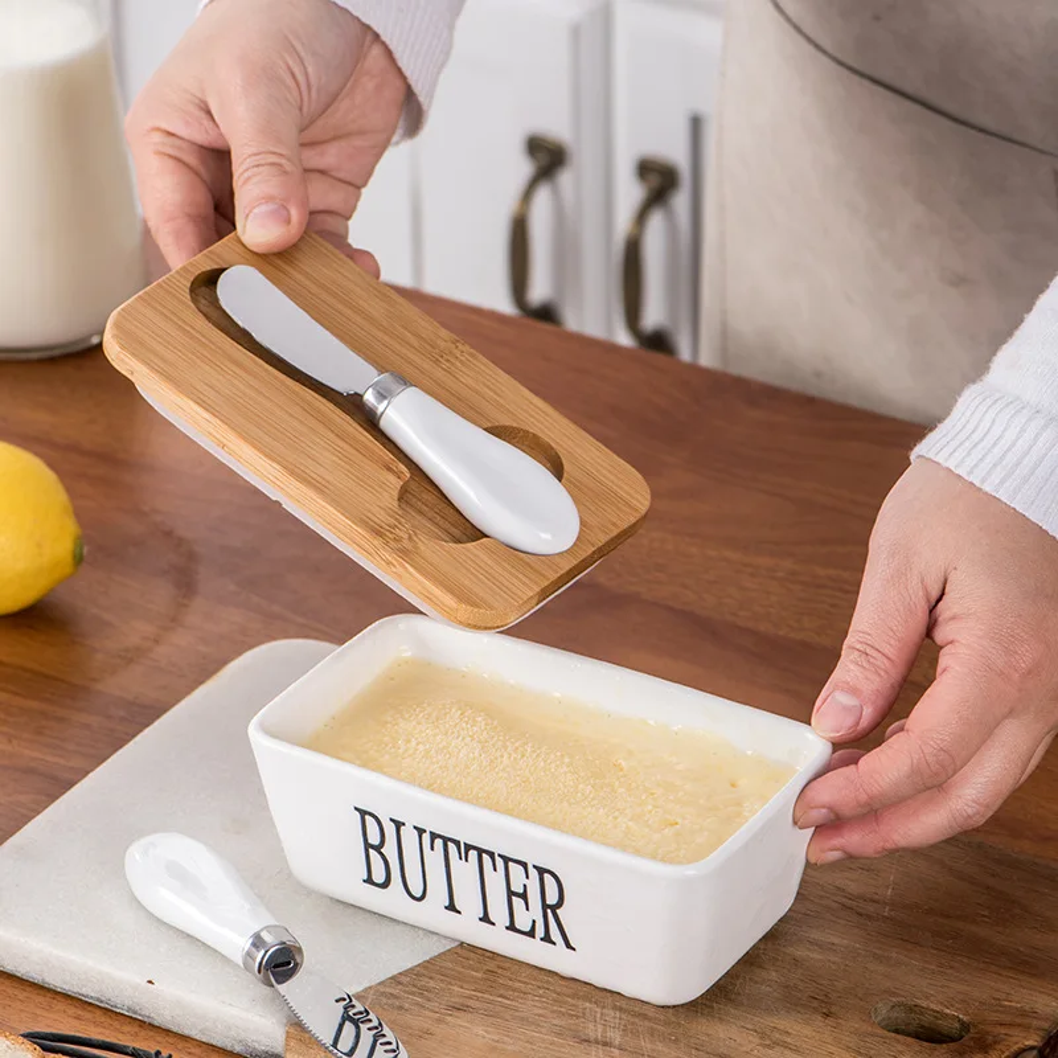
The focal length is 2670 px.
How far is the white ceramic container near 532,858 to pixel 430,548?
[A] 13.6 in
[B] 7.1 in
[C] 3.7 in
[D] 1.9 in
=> C
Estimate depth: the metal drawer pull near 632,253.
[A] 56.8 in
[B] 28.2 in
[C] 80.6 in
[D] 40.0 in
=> A
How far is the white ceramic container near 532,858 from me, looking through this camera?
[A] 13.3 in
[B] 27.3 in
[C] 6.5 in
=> B
